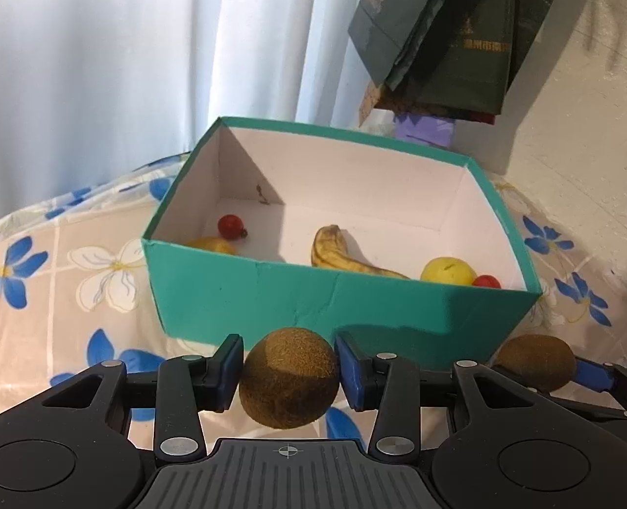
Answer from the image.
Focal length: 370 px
Q1. What's the depth of the surface at (389, 215) in this frame, in centimeters?
A1. Close to 44.2 cm.

Q2. does the surface at (251, 196) sit closer to the lens than the surface at (359, 67) does
(Y/N)
A2. Y.

Q3. is the surface at (527, 217) behind the surface at (377, 221) depth-wise
(Y/N)
A3. Y.

Q4. The surface at (405, 331) and the surface at (410, 424): which one is nearer to the camera?
A4. Closer: the surface at (410, 424)

Q5. How far apart, point to point, are the surface at (405, 331) and the surface at (251, 196), in centimeters?
A5. Roughly 25.7 cm.

Q6. how far the surface at (389, 215) from the surface at (527, 217)
I need it in centimeters.
A6. About 26.3 cm.

Q7. What's the 3D distance the surface at (377, 221) to the surface at (359, 67), in centimeters?
A7. Roughly 31.6 cm in a straight line.

